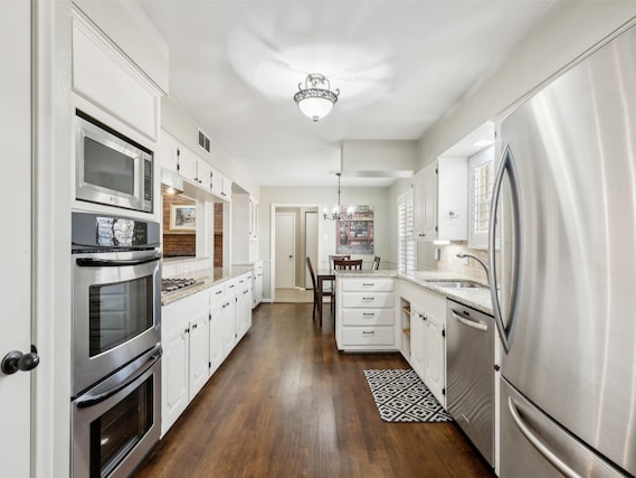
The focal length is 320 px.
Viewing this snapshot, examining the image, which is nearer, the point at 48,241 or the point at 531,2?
the point at 48,241

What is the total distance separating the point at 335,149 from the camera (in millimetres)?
4293

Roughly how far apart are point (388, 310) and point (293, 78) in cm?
256

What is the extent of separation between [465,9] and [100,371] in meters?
2.47

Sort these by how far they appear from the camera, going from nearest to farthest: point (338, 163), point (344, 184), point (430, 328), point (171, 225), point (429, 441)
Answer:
point (429, 441) → point (430, 328) → point (171, 225) → point (338, 163) → point (344, 184)

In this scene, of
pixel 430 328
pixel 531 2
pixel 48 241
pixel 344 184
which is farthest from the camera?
pixel 344 184

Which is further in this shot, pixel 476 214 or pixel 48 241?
pixel 476 214

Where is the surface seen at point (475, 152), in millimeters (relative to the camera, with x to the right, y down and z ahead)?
(1536, -839, 3074)

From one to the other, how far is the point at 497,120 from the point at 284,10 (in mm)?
1560

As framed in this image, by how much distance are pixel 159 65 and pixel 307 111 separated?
1.02 m

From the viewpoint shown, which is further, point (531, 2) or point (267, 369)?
point (267, 369)

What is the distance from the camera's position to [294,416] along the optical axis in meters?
2.30

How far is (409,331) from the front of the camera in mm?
3349

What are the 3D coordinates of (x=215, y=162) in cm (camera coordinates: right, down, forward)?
(-124, -92, 383)

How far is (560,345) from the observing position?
37.3 inches

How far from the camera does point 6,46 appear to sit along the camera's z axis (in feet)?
2.63

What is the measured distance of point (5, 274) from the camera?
31.3 inches

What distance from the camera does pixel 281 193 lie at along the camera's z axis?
7011mm

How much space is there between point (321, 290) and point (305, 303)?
1.56 metres

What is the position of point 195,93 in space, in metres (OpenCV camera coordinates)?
(-1.03, -1.22, 2.64)

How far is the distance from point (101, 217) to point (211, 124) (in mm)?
2323

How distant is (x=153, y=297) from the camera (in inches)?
67.9

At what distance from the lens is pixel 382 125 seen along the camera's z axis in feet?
11.3
